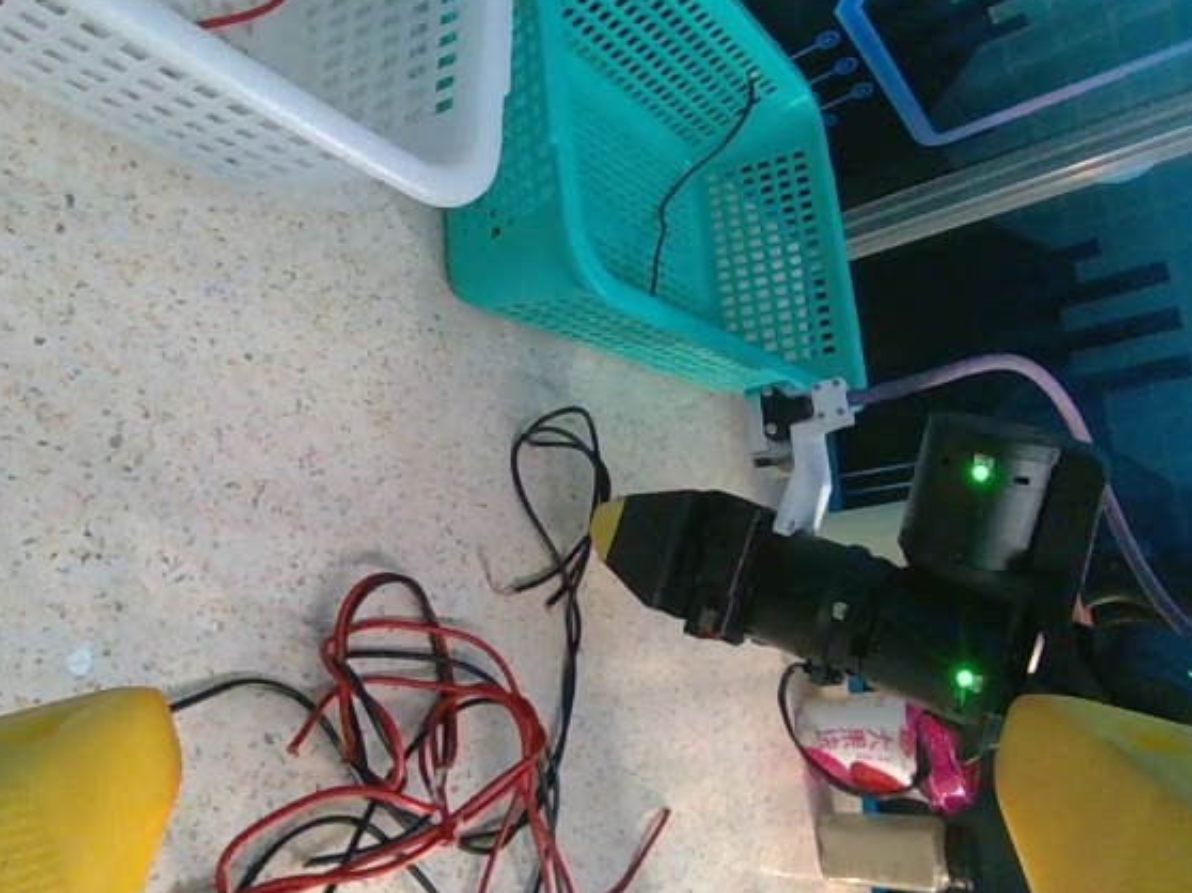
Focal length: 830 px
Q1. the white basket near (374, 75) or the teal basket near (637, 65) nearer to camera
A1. That would be the white basket.

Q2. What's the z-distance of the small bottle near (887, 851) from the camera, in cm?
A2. Around 59.8 centimetres.

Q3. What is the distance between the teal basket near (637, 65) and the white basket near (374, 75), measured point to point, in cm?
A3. Approximately 29.4 centimetres.

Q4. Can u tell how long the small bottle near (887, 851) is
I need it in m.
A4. 0.109 metres end to end.

